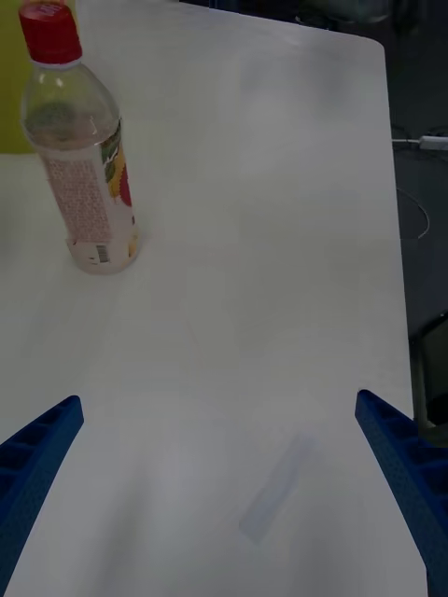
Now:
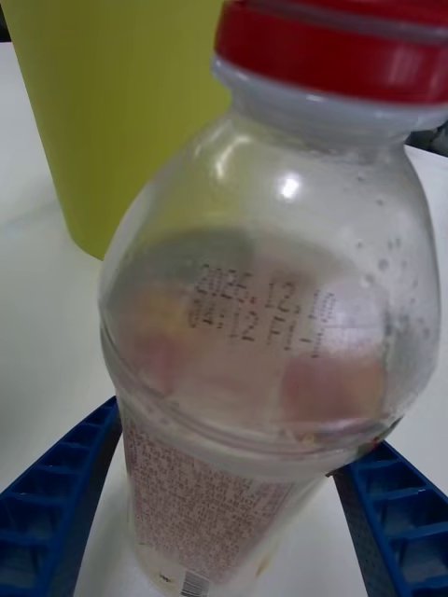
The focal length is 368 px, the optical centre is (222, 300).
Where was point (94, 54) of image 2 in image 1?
out of view
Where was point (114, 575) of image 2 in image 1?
[66, 274]
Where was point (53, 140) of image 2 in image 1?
out of view
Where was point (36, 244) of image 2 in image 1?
out of view
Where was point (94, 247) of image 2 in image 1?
out of view
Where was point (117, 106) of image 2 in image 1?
out of view
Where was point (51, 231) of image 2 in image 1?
out of view
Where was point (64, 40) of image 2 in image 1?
out of view
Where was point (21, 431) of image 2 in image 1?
out of view
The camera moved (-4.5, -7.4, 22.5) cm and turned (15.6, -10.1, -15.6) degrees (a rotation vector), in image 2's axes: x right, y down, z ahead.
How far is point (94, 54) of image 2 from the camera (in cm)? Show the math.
Same point in image 1: out of view, so can't triangulate
Depth ≈ 19.3 cm
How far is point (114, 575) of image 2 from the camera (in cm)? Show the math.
Same point in image 1: (66, 274)
Lens distortion: small
Corrected for the turn = (66, 274) rotated by (-15.6, 10.1, 15.6) degrees = (136, 342)
Parallax in y = 342 - 575 = -233 px
Pixels from centre = 342 - 300 = 42 px
Depth = (focal length * move down - pixels from centre * move ahead) / parallax = (368 * (-7.4) - 42 * 22.5) / (-233) = (-2723.2 - 945) / (-233) = -3668.2 / (-233) = 15.7 cm
